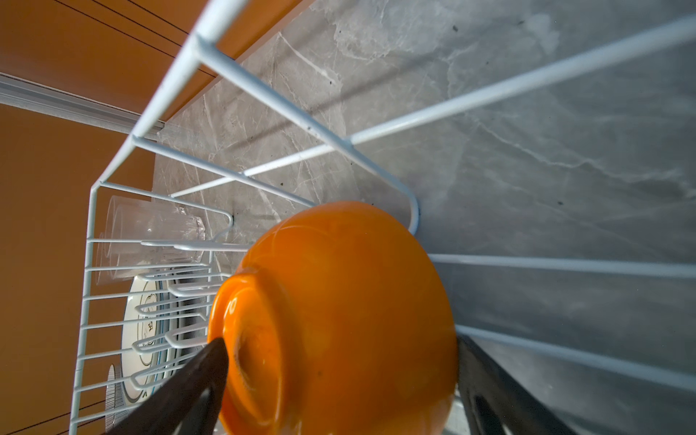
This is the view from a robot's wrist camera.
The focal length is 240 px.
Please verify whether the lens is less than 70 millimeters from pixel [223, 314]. no
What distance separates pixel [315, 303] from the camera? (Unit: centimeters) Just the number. 7.7
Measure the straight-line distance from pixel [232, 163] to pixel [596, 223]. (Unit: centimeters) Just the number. 31.5
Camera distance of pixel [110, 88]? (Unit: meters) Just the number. 0.482
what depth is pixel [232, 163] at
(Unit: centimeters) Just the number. 30.1
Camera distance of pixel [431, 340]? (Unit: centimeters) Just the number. 8.2
